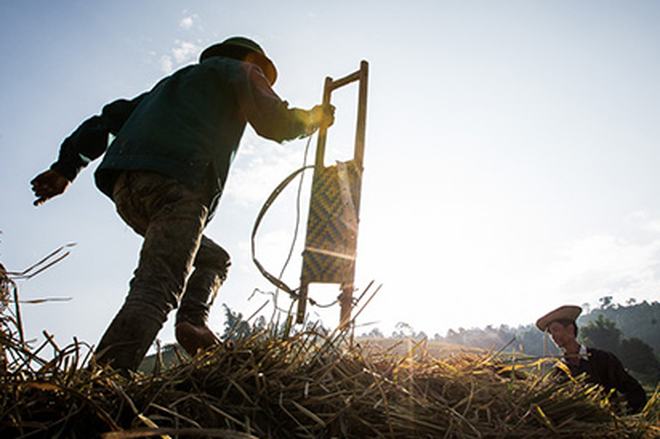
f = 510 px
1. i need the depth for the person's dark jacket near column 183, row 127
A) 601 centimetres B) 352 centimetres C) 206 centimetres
C)
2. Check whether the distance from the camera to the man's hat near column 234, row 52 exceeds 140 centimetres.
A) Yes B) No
A)
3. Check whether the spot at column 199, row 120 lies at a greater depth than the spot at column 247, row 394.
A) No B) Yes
B)
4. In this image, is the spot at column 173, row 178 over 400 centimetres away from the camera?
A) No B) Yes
A)
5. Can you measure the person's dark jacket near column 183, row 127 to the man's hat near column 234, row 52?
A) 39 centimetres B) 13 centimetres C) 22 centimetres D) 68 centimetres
D)
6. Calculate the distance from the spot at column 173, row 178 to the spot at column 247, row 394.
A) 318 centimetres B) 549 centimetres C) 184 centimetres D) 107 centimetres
D)
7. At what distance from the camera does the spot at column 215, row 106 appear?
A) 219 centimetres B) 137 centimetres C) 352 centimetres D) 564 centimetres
A)
